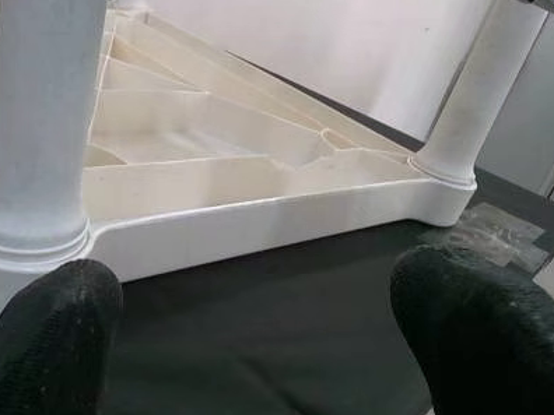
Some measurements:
**Question:** Along the viewing direction, how far away is the surface at (x=544, y=358)?
**Answer:** 6.9 centimetres

**Question:** What depth would a depth sensor at the camera report for the surface at (x=80, y=355)?
**Answer:** 7.8 centimetres

**Question:** For this image, is the camera closer to the surface at (x=140, y=16) or not, when compared with the surface at (x=536, y=414)?
**Answer:** No

**Question:** Depth to the surface at (x=207, y=102), please.
**Answer:** 45.9 centimetres

